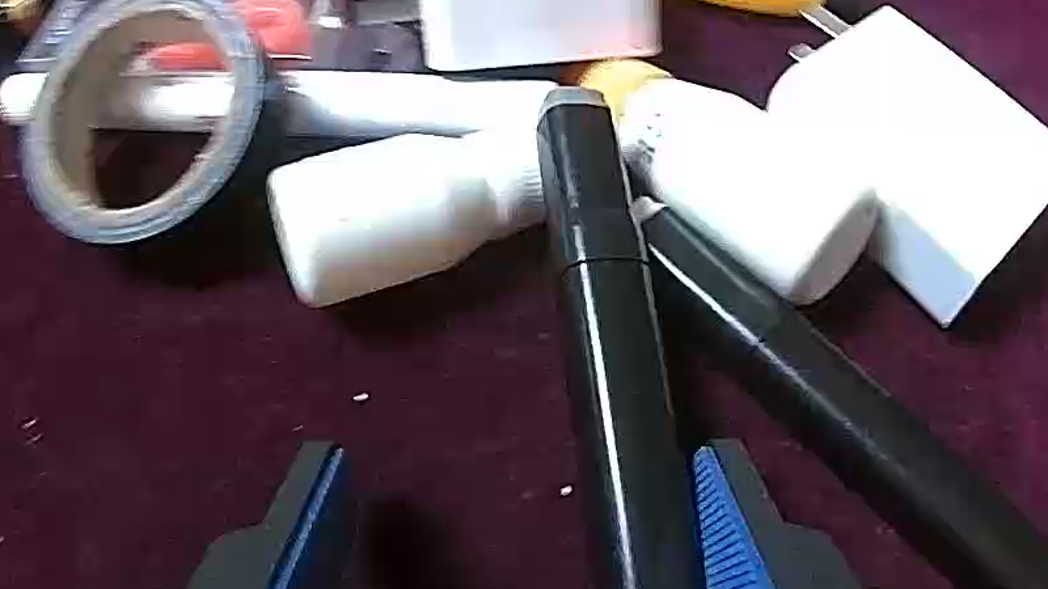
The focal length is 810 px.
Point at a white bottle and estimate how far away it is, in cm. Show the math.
Pixel: (396, 210)
Edges: (393, 137), (429, 274)
Apparent size = sqrt((429 - 393)^2 + (274 - 137)^2) = 142 px
True size: about 2.6 cm
Depth = focal length * true size / apparent size = 810 * 2.6 / 142 = 14.8 cm
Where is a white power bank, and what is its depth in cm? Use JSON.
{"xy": [963, 168], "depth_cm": 13.5}
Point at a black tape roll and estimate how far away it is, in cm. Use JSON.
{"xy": [155, 15], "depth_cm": 16.1}
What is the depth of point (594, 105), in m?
0.146
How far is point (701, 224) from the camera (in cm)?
14.2
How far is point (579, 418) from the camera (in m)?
0.117
